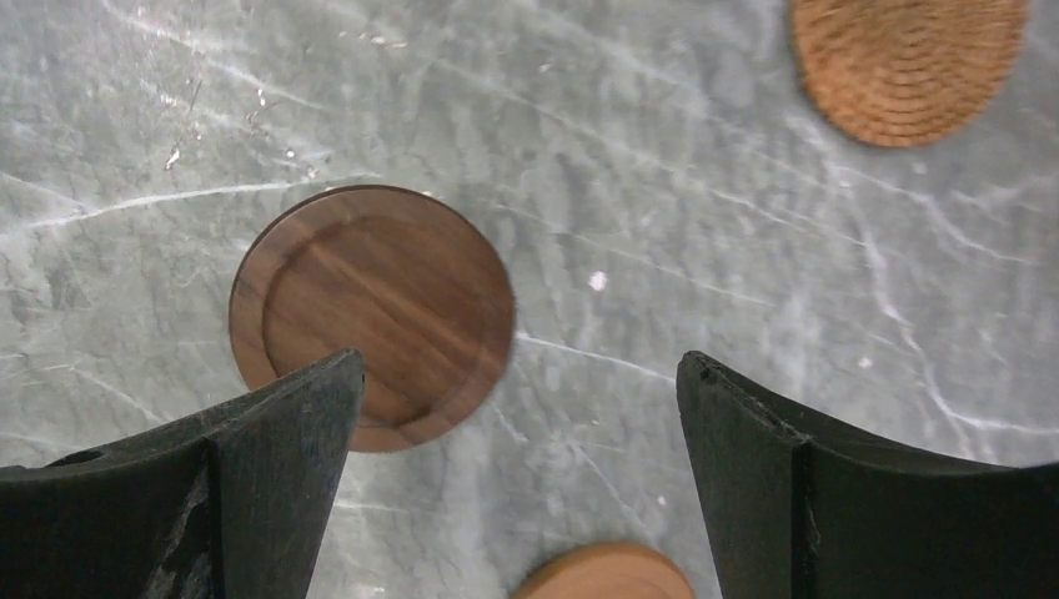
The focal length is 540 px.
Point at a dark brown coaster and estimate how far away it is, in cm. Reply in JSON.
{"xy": [374, 307], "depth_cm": 17.8}
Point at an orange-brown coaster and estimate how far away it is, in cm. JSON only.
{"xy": [605, 574], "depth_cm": 21.8}
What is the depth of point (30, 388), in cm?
16.3
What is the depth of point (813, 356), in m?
0.23
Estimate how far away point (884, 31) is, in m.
0.20
